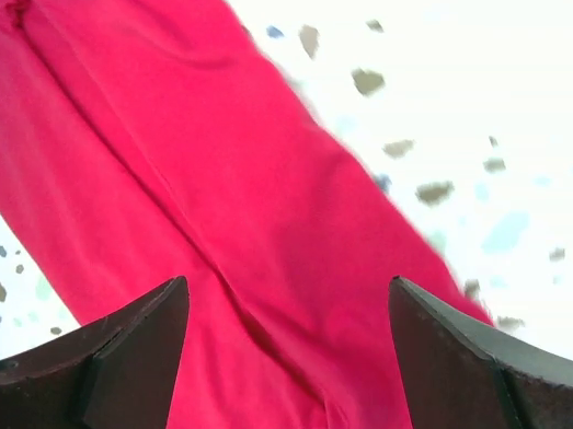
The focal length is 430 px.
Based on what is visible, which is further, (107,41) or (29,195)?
(29,195)

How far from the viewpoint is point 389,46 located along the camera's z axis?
22.7 centimetres

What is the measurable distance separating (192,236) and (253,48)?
0.116 m

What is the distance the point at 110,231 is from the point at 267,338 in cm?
12.5

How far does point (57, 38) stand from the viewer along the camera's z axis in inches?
11.27

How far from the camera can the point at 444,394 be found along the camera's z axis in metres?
0.095

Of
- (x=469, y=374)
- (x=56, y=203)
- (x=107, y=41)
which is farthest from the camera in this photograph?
(x=56, y=203)

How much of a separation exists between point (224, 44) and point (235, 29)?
11 millimetres

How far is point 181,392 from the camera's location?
0.272 meters

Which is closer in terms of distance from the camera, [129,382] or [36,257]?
[129,382]

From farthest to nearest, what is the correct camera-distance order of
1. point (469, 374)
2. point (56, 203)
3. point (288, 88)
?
point (56, 203) > point (288, 88) > point (469, 374)

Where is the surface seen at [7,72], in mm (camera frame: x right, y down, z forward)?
(-192, -97, 301)

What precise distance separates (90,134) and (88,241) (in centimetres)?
7.1

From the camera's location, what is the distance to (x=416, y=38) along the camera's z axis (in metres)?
0.223

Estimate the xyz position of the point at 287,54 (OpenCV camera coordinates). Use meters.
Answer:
(0.001, -0.089, 0.245)

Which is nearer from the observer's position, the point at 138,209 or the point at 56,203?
the point at 138,209

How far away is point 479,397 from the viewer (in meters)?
0.078

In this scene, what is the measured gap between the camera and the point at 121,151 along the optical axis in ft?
0.908

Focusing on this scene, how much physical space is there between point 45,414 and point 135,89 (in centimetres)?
23.9

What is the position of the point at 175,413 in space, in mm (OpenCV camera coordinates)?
(-72, 130, 274)

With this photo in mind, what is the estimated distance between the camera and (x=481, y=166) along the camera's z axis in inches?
8.50

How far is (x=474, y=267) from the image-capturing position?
0.719 ft

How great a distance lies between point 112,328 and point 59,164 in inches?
9.17
